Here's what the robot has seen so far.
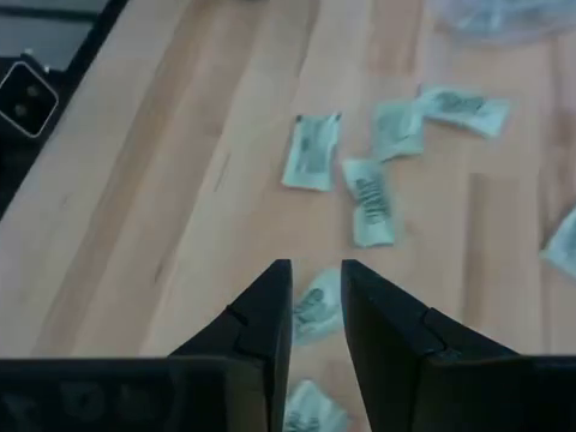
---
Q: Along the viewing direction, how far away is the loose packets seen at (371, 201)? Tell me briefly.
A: The loose packets seen at (371, 201) sits about 9.9 inches away.
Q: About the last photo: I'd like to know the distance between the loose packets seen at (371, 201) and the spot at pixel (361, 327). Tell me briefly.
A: Estimated: 6.8 inches.
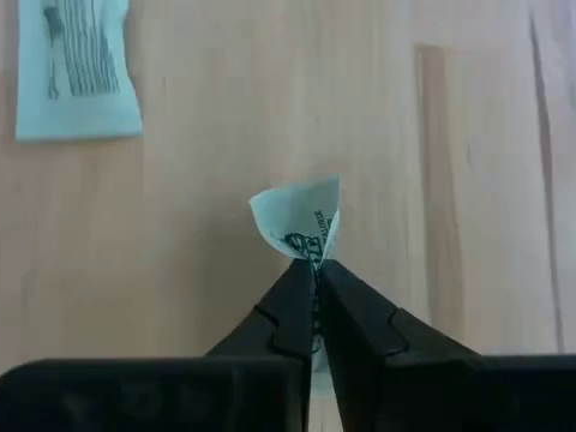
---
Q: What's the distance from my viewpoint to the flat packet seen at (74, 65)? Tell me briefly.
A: About 4.4 inches.
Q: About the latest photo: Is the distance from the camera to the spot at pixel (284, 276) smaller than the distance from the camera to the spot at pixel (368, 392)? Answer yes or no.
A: no
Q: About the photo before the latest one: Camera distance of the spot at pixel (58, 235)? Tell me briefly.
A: That's 10.6 inches.
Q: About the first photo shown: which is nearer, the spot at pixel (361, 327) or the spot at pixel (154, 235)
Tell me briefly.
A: The spot at pixel (361, 327).
